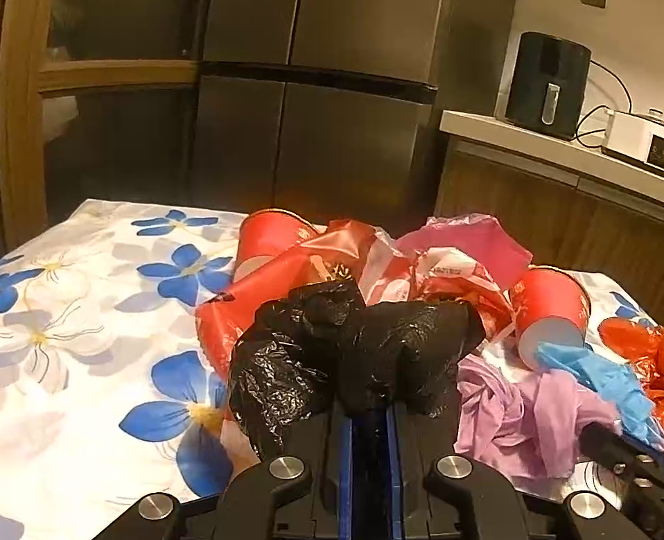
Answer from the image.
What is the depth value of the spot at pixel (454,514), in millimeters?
66
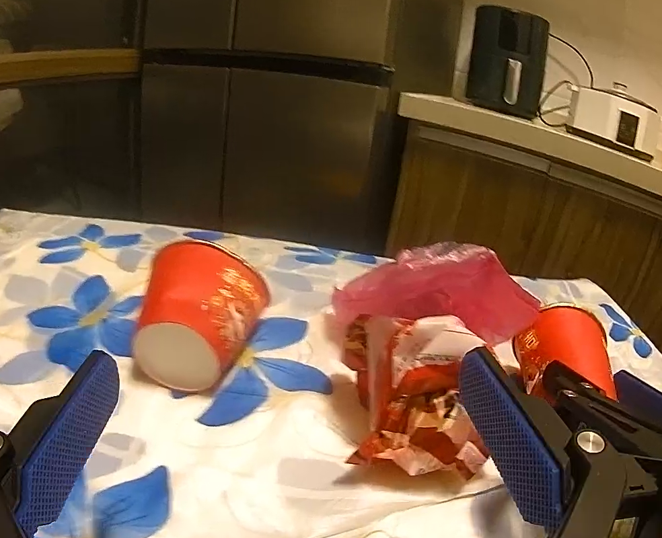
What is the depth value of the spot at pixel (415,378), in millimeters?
184
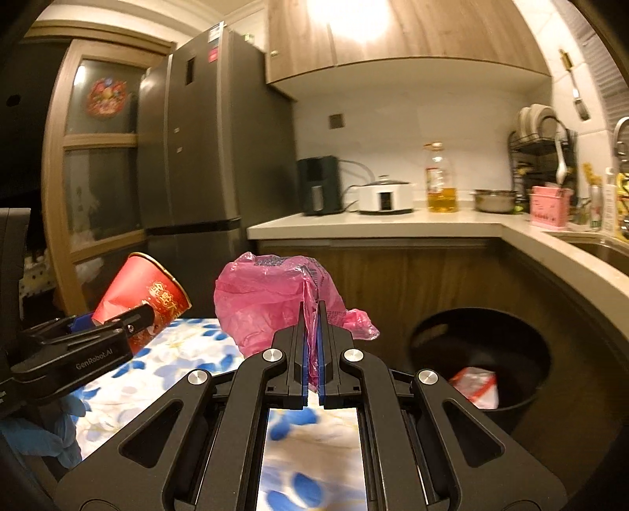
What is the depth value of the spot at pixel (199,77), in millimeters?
746
